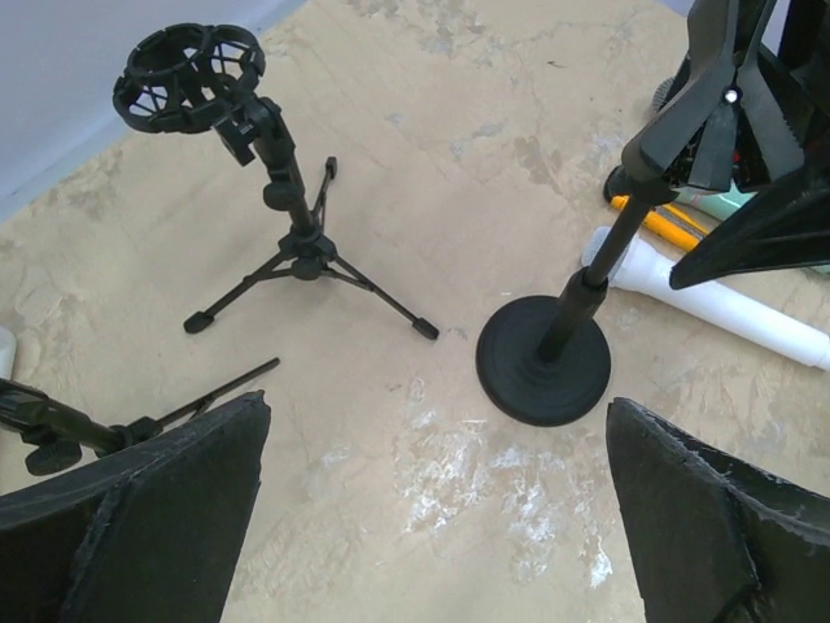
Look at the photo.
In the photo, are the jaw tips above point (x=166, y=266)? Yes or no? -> no
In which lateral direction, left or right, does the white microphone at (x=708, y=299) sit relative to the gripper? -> right
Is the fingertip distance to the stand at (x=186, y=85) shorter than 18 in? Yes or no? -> yes
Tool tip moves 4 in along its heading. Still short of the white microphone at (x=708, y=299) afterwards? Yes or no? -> yes
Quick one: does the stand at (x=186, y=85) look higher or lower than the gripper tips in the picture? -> higher
